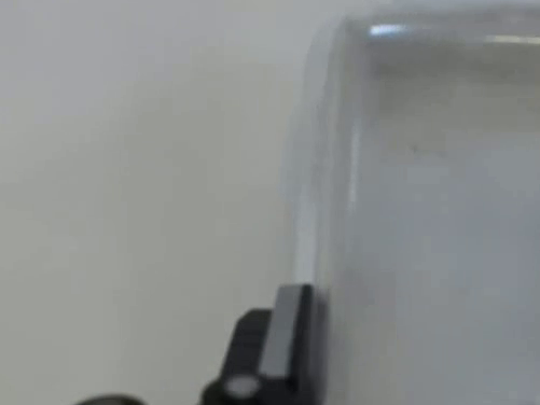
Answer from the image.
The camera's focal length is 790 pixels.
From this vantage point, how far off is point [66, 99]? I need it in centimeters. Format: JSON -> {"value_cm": 24}
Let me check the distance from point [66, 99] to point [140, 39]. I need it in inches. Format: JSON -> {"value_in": 1}
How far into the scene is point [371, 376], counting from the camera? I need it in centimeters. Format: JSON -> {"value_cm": 20}
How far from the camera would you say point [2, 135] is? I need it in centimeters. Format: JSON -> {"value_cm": 24}
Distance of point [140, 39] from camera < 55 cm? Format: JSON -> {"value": true}
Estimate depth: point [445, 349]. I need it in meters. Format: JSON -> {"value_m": 0.20}
